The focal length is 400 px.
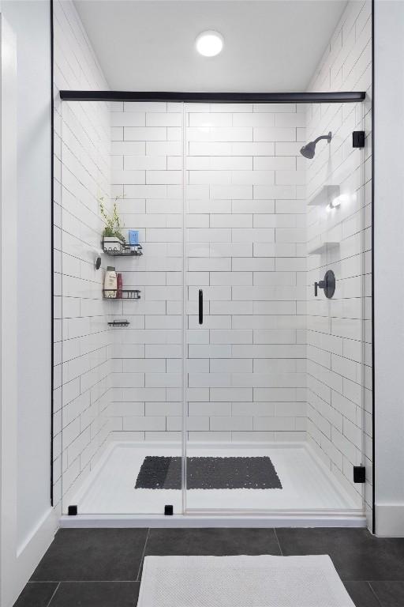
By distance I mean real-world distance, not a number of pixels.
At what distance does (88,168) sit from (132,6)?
37.9 inches

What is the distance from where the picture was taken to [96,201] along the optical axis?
2154mm

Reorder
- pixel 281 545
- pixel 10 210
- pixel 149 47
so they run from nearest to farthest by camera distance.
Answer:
pixel 10 210, pixel 281 545, pixel 149 47

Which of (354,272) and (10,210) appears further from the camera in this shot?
(354,272)

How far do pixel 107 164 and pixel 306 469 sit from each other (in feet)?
6.49

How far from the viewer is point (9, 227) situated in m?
1.46

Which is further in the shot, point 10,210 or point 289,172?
point 289,172

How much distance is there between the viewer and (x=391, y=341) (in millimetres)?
1947

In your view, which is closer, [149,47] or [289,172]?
[289,172]

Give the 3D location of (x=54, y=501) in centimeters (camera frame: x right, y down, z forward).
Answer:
(-71, 96, 194)

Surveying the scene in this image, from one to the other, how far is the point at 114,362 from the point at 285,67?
7.50 ft

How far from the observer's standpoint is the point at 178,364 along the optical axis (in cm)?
212

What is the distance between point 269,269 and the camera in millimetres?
2098

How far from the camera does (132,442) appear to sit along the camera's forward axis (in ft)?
7.16

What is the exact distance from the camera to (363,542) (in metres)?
1.85

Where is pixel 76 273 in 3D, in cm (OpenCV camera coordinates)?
(-68, -16, 216)

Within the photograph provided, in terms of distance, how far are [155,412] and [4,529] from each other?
0.89 meters

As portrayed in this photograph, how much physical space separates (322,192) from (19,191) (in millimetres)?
1488

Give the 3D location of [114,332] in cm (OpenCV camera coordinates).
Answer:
(-47, 16, 217)

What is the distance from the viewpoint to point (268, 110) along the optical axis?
6.85 feet

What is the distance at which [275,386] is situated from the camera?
7.00ft

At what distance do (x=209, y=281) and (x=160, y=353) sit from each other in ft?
1.53

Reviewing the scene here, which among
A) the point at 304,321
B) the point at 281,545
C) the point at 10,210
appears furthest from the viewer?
the point at 304,321
